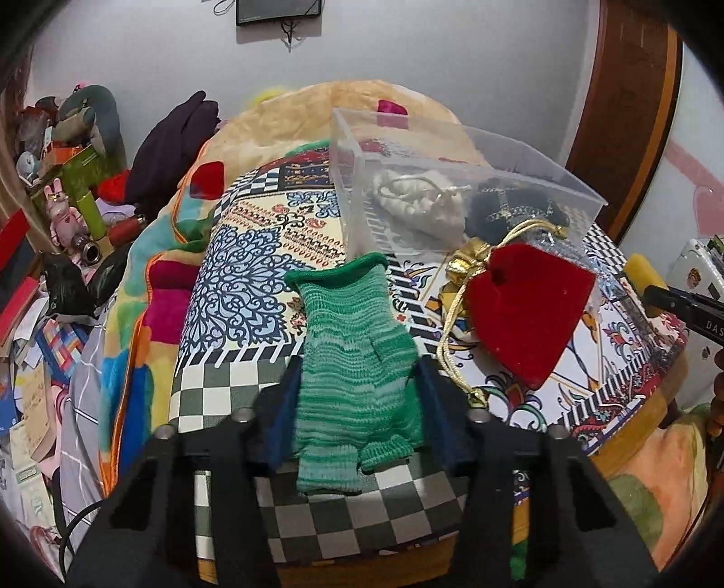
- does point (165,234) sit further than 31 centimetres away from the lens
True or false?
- True.
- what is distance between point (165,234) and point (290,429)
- approx 47.8 centimetres
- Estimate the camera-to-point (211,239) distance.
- 21.4 centimetres, roughly.
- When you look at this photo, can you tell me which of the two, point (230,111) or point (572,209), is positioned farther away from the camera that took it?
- Point (230,111), I'd say.
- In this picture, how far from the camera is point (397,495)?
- It's about 9.2 centimetres away.
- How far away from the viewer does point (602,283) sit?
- The depth is 21.2 centimetres.
